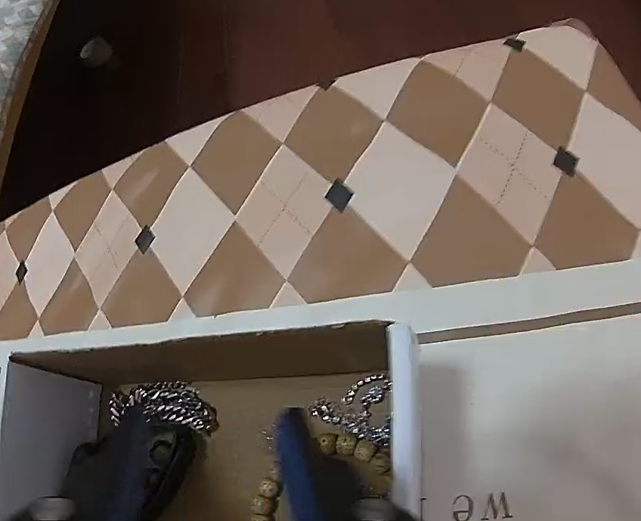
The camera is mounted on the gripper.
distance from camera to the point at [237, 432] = 0.208m
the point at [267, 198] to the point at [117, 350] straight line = 0.119m
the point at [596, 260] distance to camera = 0.190m
